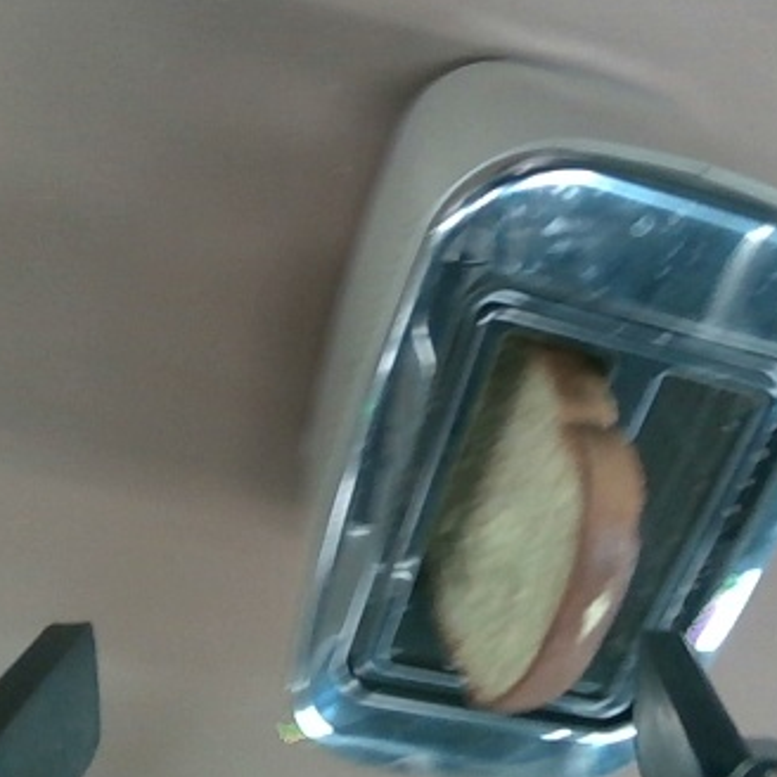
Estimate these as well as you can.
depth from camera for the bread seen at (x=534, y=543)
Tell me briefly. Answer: 26.7 cm, roughly.
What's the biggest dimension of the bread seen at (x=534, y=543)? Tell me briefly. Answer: Around 11.1 cm long.
